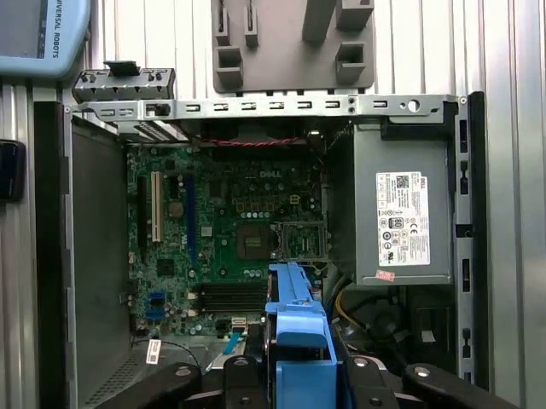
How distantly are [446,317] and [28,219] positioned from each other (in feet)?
1.647

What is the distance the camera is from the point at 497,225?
43.8cm

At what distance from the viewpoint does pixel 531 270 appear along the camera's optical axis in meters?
0.437

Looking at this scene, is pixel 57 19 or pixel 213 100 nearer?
pixel 213 100

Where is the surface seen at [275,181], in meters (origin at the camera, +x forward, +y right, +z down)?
(0.421, 0.004, -0.034)

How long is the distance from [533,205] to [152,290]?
0.505m

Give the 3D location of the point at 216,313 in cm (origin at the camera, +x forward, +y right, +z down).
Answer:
(42.0, -7.1, 13.1)

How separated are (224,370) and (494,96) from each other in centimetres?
49.5

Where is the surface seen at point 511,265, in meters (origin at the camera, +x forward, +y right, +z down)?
(0.437, 0.313, 0.074)

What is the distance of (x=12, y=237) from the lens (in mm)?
443

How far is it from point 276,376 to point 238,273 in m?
0.312

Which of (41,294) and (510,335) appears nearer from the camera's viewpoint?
(41,294)

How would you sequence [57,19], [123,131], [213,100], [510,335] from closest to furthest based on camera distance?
[213,100]
[123,131]
[57,19]
[510,335]

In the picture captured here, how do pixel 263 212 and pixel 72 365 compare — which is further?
pixel 263 212

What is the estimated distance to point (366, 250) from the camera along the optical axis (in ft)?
0.918

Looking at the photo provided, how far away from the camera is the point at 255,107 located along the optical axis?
0.266 m

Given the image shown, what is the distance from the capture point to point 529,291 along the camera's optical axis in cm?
43.7

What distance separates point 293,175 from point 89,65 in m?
0.312

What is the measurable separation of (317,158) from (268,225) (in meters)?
0.103

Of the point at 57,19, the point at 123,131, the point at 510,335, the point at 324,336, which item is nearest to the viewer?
the point at 324,336

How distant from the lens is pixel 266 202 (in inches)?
16.57

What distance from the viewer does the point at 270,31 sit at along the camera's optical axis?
17.06 inches

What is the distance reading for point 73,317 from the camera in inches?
10.74
